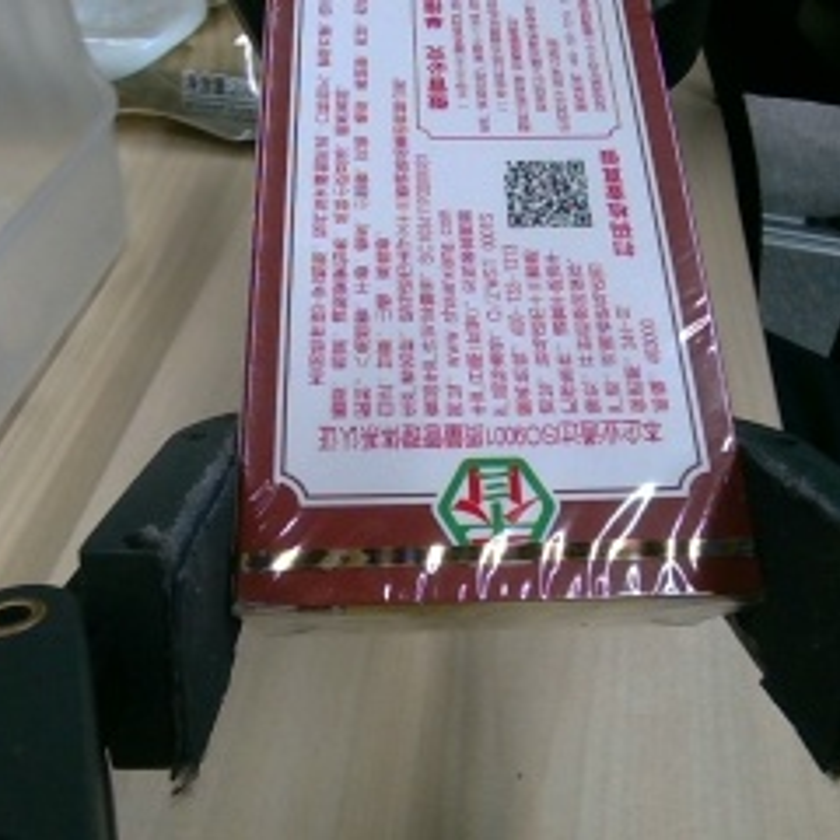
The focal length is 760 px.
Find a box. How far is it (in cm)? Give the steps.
Location: (484, 264)
Edge pixels: (250, 304), (708, 304)
Apparent span = 708 - 250 = 458 px
Real span ≈ 5.7 cm
Distance from the camera = focal length · real span / apparent span = 760 · 5.7 / 458 = 9.5 cm
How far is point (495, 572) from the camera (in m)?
0.083
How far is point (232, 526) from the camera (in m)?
0.083
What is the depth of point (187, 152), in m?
0.293
